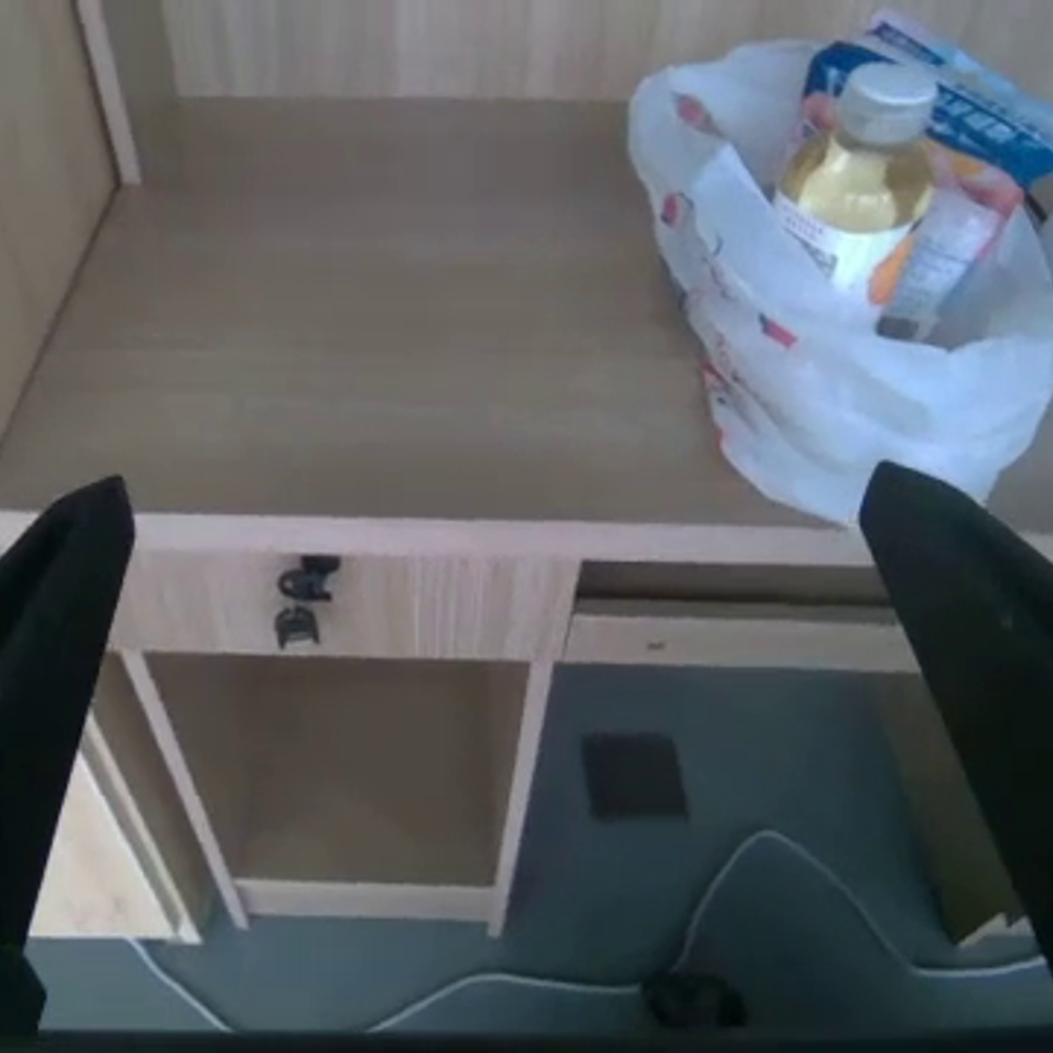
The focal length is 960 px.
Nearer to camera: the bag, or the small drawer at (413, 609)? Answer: The bag.
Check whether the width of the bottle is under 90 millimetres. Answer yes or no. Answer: Yes.
